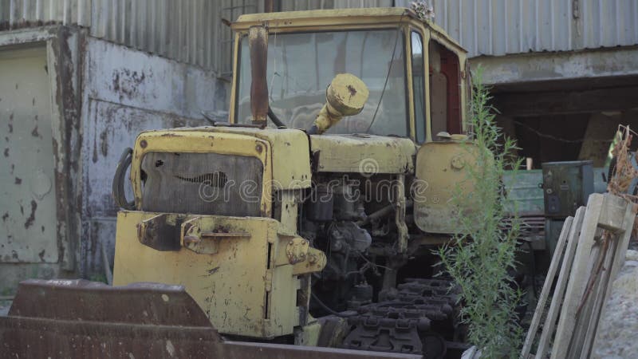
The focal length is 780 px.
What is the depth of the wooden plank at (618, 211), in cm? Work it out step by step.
Edges: (618, 196), (619, 232)
Real size ≈ 17.7 cm
Apparent size = √((619 − 618)² + (232 − 196)²) = 36 px
Distance from the camera = focal length × real size / apparent size = 780 × 17.7 / 36 = 383.5 cm
